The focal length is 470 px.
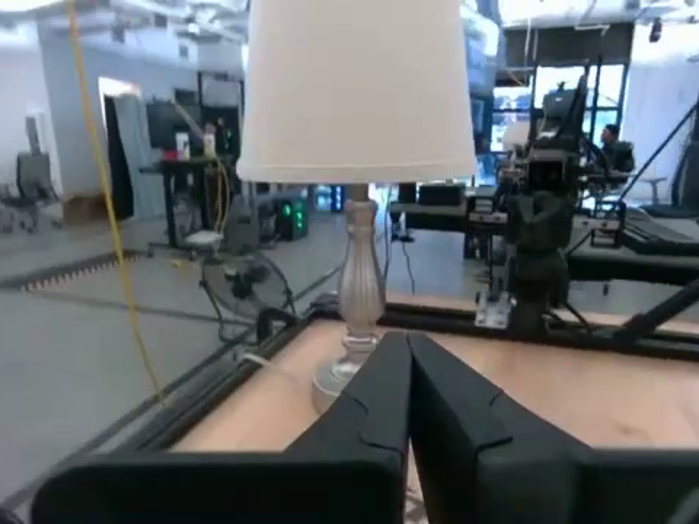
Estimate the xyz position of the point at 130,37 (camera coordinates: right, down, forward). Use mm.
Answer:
(-2445, -2514, 5290)

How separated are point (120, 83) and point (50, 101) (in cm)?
95.1

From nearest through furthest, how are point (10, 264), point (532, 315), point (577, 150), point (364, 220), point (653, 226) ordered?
point (364, 220) → point (577, 150) → point (532, 315) → point (653, 226) → point (10, 264)

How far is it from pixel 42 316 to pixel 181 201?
2198 mm

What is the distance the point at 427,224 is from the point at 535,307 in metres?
0.57

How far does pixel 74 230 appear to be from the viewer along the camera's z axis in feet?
19.39

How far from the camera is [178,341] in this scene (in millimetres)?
2940

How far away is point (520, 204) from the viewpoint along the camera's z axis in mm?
554

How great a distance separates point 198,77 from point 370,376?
6216 mm

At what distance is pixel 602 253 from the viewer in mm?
1075

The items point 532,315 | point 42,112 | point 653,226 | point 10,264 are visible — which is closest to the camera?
point 532,315

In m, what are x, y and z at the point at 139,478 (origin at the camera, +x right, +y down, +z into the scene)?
(-0.016, 0.016, 0.035)

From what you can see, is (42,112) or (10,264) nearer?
(10,264)

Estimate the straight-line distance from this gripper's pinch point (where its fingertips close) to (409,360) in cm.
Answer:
2.2

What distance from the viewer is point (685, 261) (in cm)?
100.3

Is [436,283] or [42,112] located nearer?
[436,283]

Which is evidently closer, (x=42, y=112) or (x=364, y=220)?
(x=364, y=220)

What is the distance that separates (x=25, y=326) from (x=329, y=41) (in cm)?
355.9

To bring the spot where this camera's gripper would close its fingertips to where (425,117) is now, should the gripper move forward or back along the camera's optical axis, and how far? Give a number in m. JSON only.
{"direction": "forward", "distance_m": 0.320}

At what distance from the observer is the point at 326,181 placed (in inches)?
16.17

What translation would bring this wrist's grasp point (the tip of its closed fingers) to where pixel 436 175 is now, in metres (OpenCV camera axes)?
(0.067, -0.098, 0.316)

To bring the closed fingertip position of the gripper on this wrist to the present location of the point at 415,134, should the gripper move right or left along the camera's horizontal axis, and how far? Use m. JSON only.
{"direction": "right", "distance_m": 0.048}

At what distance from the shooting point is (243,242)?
5026 millimetres

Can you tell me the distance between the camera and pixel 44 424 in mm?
2072

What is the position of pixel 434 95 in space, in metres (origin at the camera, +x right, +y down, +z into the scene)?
(0.079, -0.153, 0.434)

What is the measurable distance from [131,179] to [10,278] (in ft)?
5.75

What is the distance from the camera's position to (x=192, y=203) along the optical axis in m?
5.29
